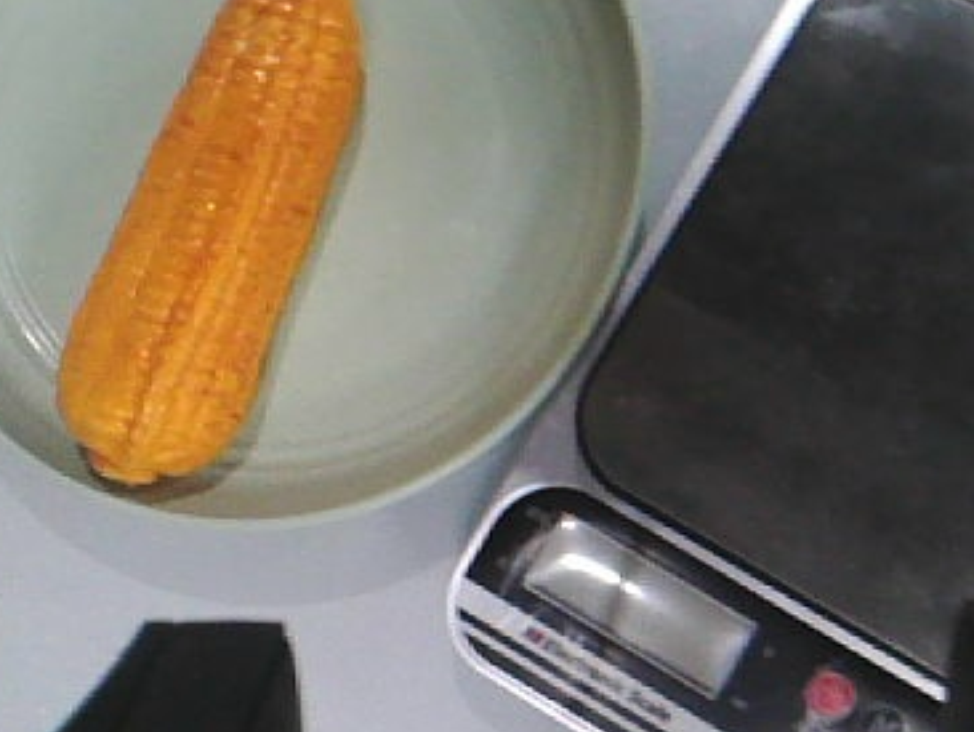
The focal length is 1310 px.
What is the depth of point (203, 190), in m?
0.309
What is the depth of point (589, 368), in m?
0.307
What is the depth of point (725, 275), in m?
0.305
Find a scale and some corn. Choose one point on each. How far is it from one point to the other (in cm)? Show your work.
Scale: pixel (956, 320), depth ≈ 30.1 cm
Corn: pixel (182, 307), depth ≈ 30.7 cm
Gap across the image ≈ 18.0 cm
Depth gap = 30.7 - 30.1 = 0.6 cm
Total distance = sqrt(gap across the image^2 + depth gap^2) = sqrt(18.0^2 + 0.6^2) = 18.0 cm
